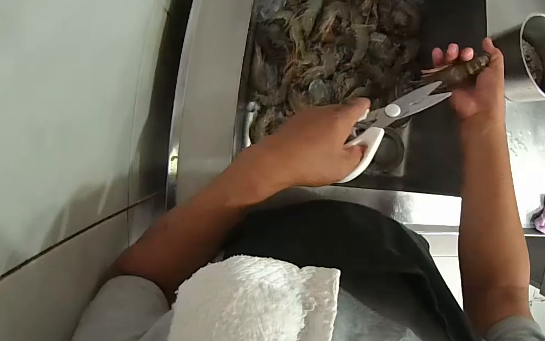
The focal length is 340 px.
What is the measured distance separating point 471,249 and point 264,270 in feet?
0.899

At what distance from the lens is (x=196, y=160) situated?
1.504 ft

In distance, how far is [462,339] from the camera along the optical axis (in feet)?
0.633

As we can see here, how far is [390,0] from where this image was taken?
0.690m

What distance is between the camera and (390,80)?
0.737 m

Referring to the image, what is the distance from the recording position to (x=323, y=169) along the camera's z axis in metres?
0.320

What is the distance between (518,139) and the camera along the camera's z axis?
486 millimetres

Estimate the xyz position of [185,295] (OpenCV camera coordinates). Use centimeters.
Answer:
(-4.9, 6.5, 16.8)

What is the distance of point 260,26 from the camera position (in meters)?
0.703

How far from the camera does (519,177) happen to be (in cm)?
49.1

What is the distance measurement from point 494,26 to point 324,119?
436 mm

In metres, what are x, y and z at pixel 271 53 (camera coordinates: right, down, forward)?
(-0.010, -0.257, 0.713)

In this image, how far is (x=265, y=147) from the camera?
0.318 m

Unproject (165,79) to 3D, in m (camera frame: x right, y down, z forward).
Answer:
(-0.187, -0.156, 0.543)
